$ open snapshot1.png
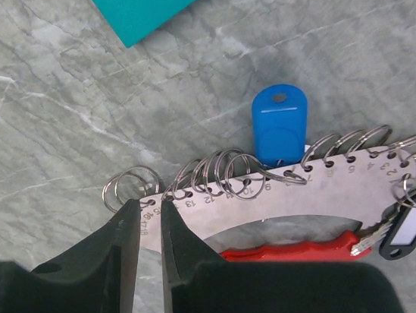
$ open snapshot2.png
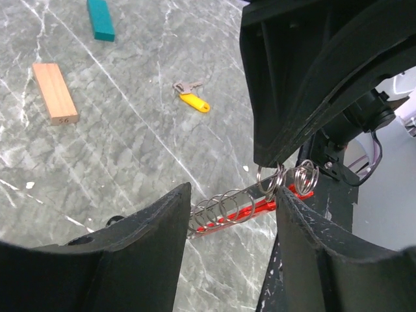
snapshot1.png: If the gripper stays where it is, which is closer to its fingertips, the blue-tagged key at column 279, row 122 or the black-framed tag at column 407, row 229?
The blue-tagged key.
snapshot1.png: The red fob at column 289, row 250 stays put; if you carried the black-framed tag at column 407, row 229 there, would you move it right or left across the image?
Left.
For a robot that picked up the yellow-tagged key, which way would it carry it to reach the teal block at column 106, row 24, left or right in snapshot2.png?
Left.
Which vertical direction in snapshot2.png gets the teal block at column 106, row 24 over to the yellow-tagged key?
Down.
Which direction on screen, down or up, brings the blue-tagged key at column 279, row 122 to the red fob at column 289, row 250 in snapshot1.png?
Down.
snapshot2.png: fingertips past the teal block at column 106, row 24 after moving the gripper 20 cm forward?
No.
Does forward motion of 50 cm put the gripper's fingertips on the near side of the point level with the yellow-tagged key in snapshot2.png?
No.
